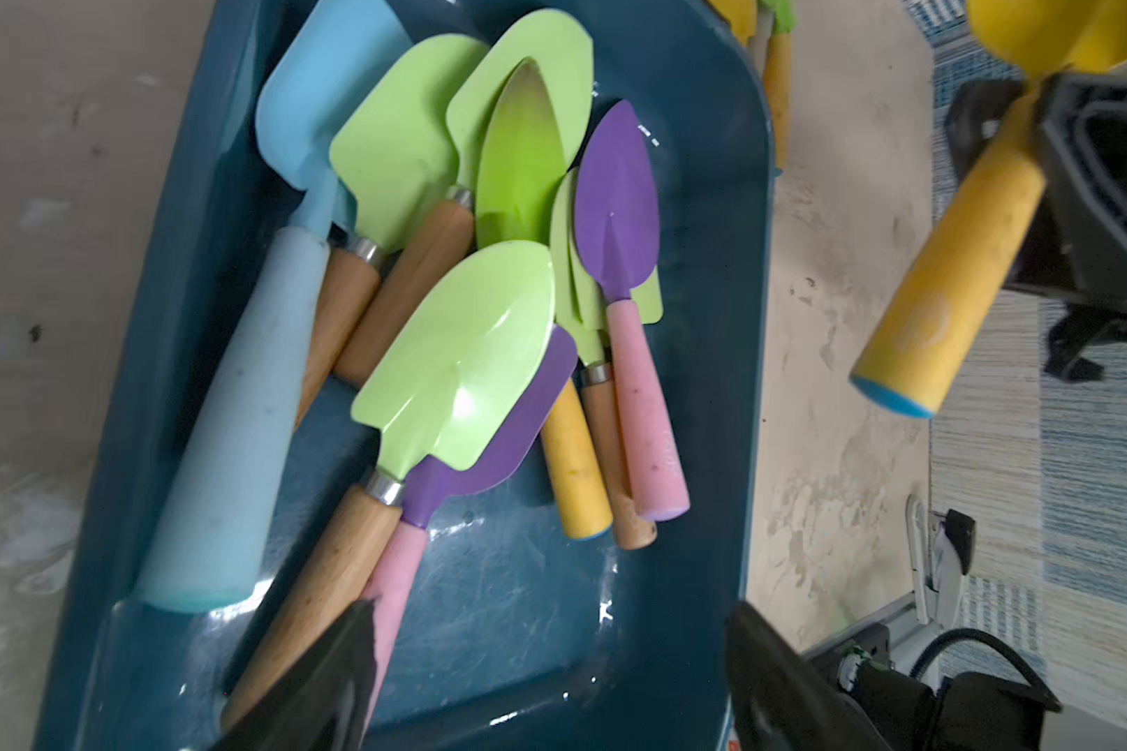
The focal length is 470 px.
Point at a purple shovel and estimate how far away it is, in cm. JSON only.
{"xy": [618, 194], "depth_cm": 26.1}
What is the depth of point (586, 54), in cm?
23.4
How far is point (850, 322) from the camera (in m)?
0.47
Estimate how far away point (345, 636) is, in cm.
8.0
